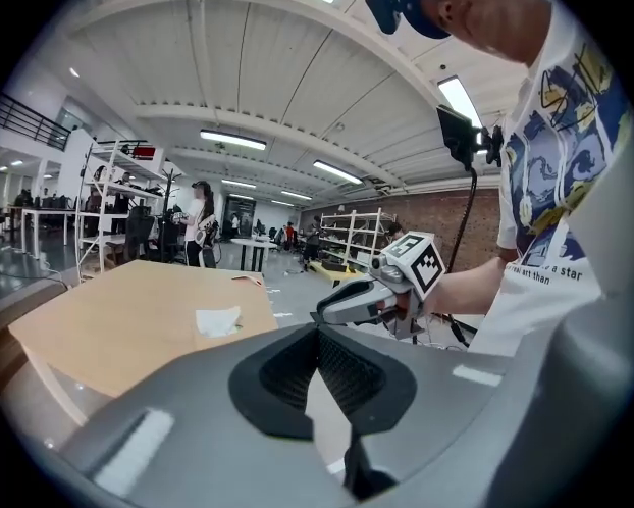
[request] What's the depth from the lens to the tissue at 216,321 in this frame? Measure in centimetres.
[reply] The depth is 35.3 cm.
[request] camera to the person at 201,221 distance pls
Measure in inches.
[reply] Depth: 62.9 in.
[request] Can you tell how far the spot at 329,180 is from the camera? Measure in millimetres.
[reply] Around 4478 mm.
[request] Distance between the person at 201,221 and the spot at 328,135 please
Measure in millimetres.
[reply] Around 2404 mm, point to point.
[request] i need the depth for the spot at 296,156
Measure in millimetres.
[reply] I'd estimate 3212 mm.
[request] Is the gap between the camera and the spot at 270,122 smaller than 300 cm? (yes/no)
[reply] Yes
